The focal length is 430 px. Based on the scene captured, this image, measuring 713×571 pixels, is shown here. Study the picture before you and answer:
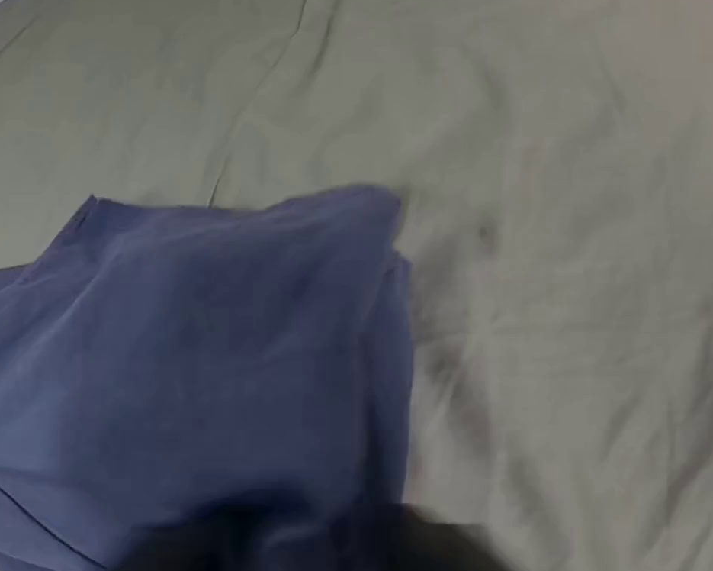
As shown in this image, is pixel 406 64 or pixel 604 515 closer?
pixel 604 515

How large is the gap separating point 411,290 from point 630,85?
8.69 inches

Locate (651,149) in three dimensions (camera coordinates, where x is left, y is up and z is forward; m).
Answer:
(-0.173, 0.083, 0.212)

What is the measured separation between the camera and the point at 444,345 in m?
0.169

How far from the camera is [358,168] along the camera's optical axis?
0.705 feet

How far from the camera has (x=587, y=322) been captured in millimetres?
169

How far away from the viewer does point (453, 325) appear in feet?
0.567

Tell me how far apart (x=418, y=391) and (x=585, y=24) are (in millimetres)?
314

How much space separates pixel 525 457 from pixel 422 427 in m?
0.041

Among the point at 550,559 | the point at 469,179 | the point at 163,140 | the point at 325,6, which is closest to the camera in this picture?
the point at 550,559

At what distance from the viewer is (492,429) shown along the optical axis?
15.3 centimetres

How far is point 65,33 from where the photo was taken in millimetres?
393

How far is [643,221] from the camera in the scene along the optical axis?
0.190 metres

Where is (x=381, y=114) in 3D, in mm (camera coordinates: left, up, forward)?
(-16, 95, 233)

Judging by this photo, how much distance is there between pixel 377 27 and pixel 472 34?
2.59 inches

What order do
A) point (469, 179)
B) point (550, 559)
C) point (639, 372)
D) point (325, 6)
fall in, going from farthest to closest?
1. point (325, 6)
2. point (469, 179)
3. point (639, 372)
4. point (550, 559)

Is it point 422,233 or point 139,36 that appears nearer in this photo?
point 422,233

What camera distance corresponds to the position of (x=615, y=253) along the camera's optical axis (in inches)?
7.19

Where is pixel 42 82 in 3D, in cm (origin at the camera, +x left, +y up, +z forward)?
(30.8, 21.9, 33.4)

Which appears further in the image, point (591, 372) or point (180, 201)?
point (180, 201)

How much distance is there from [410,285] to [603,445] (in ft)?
0.337

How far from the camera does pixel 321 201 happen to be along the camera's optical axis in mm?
202

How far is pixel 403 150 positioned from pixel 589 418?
15.3 cm
